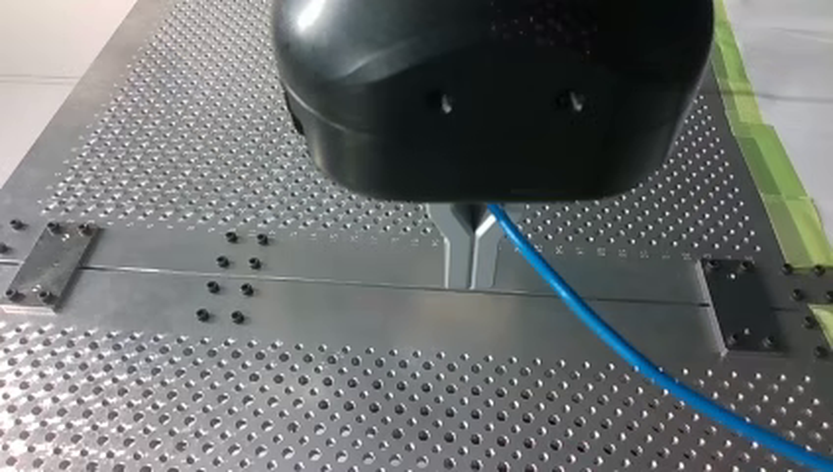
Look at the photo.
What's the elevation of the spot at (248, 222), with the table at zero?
0.0 in
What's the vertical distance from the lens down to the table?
17.2 in
